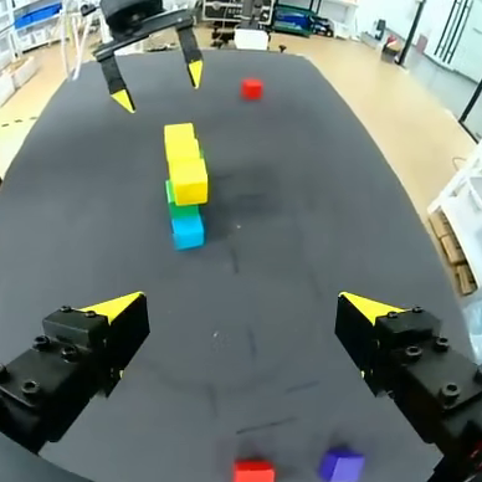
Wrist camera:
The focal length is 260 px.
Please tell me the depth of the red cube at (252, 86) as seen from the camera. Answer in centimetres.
46.9 centimetres.
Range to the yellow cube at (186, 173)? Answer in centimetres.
23.0 centimetres.
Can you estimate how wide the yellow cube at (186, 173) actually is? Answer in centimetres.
3.1 centimetres.
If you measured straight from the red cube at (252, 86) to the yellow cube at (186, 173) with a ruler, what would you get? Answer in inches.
12.5 inches.
